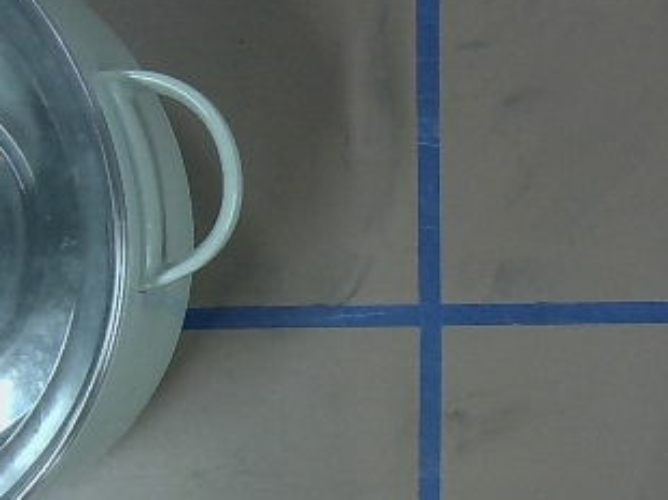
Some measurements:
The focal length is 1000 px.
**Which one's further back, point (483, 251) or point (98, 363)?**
Point (483, 251).

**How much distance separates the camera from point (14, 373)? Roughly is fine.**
38 cm.

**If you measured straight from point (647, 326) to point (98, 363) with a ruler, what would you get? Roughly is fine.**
25 cm.

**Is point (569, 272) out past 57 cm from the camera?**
No.

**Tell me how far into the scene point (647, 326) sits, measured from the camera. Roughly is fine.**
44 cm.

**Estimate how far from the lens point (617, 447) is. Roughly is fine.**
44 cm.

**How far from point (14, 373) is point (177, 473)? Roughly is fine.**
10 cm.

